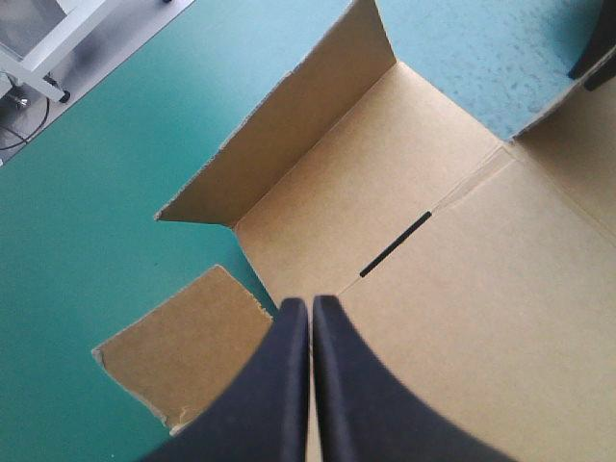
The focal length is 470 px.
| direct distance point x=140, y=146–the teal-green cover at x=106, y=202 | 6.2 centimeters. |
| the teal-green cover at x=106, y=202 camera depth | 45.3 centimeters. |
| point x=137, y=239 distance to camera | 42.6 centimeters. |
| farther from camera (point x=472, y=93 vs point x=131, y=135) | Point x=131, y=135. |
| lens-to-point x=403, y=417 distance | 6.8 centimeters. |
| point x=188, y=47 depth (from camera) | 48.6 centimeters. |
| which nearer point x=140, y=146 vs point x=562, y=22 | Point x=562, y=22. |
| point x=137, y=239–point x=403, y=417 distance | 39.3 centimeters. |
